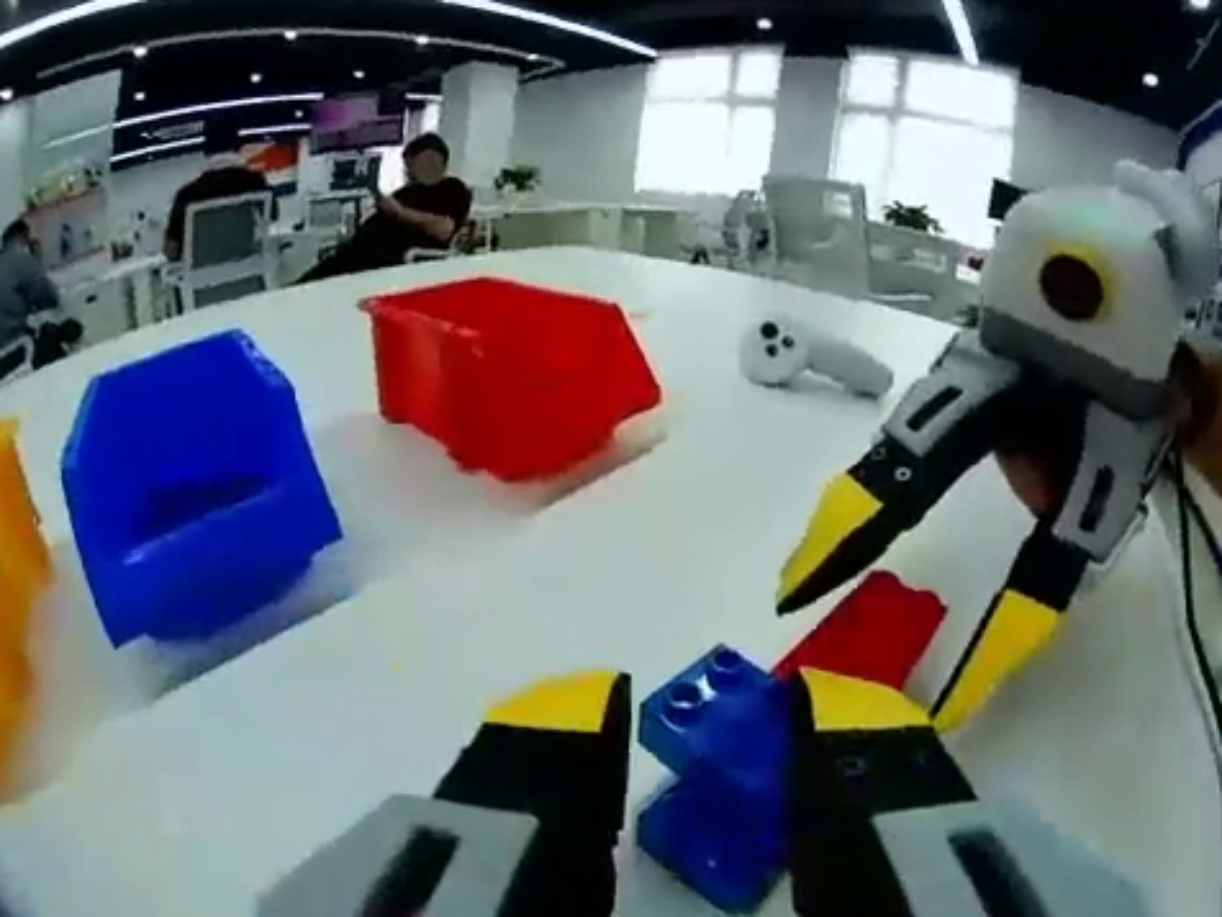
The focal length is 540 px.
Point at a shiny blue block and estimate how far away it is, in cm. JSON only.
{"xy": [717, 723], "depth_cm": 11.7}
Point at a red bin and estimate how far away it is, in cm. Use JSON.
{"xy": [524, 376], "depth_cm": 26.2}
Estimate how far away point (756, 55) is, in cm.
438.2
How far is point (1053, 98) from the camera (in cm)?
331.0
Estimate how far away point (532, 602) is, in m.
0.199
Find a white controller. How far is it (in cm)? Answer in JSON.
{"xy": [781, 350], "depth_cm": 44.5}
